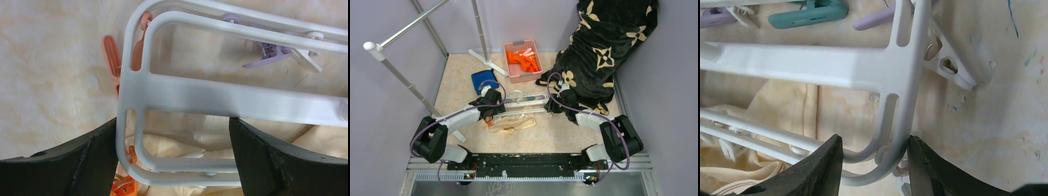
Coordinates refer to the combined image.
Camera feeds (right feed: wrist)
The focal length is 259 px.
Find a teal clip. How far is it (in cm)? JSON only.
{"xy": [805, 14], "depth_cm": 20.2}
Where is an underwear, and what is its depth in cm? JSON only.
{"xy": [779, 109], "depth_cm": 22.8}
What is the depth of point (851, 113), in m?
0.203
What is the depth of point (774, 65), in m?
0.195
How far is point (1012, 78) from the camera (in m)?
0.148
